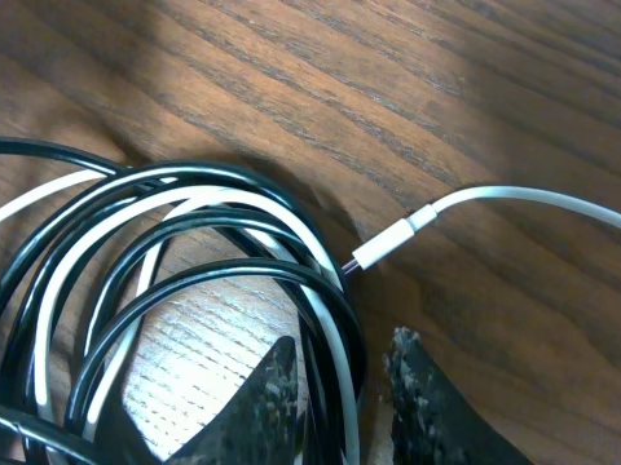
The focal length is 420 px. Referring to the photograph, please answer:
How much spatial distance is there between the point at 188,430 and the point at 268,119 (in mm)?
91

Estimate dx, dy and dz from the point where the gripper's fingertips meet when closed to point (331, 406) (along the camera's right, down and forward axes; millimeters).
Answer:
(0, 8, 7)

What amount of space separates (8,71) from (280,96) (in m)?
0.09

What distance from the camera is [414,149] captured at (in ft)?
0.38

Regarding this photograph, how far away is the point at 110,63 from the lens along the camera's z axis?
0.13 metres

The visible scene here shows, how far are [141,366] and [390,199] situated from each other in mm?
84

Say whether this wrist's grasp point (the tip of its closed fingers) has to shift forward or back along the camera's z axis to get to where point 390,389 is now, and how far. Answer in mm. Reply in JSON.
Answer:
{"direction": "back", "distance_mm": 19}

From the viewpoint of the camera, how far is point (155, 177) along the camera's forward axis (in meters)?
0.11

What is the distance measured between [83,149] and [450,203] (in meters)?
0.11

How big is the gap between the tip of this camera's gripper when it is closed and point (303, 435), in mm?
22

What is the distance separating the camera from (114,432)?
0.12m

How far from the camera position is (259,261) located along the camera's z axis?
10.4cm

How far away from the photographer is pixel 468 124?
0.12m

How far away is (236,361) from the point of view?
0.12 meters

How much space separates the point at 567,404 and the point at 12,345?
0.487 ft

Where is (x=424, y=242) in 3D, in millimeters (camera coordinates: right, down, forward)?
(32, 3, 114)

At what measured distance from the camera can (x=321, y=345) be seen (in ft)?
0.34

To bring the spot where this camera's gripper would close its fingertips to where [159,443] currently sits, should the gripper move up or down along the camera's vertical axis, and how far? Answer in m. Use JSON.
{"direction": "down", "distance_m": 0.024}

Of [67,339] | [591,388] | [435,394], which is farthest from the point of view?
[67,339]

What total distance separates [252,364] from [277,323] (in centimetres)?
1.3

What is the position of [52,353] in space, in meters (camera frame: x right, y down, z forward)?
(-0.074, 0.035, 0.125)

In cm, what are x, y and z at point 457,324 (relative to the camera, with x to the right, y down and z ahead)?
(3.9, 2.5, 11.0)

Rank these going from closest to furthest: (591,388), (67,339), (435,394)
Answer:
1. (435,394)
2. (591,388)
3. (67,339)

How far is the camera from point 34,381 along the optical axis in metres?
0.12

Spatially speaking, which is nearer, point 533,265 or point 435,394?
point 435,394

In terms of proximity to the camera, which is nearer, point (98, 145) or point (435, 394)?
point (435, 394)

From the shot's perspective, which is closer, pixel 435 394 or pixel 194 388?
pixel 435 394
